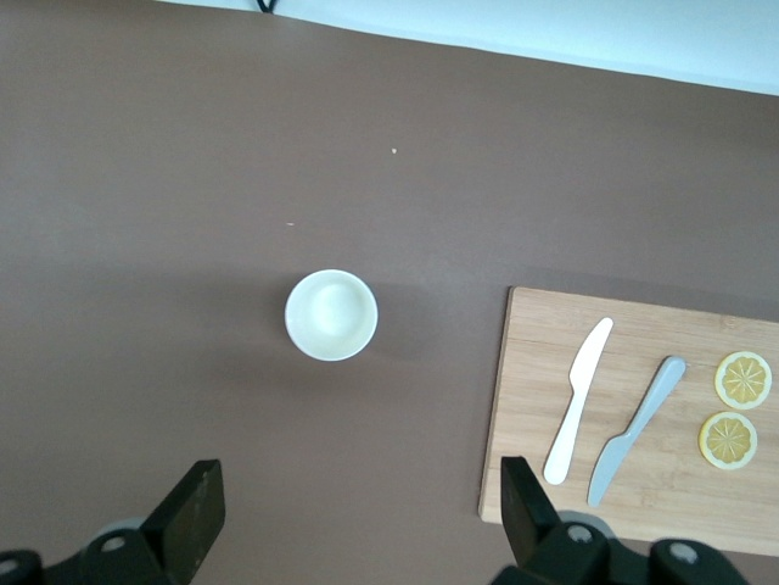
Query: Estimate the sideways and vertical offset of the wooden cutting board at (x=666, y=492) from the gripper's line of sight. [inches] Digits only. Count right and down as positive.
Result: (+11.5, +6.9)
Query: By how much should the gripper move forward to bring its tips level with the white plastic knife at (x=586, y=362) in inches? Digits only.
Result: 11.7
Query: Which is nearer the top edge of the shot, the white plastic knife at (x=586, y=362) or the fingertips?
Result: the white plastic knife at (x=586, y=362)
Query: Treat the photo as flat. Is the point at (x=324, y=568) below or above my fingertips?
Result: below
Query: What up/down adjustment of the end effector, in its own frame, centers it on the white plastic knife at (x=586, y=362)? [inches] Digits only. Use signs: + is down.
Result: +1.7
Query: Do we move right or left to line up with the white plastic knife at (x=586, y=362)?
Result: right
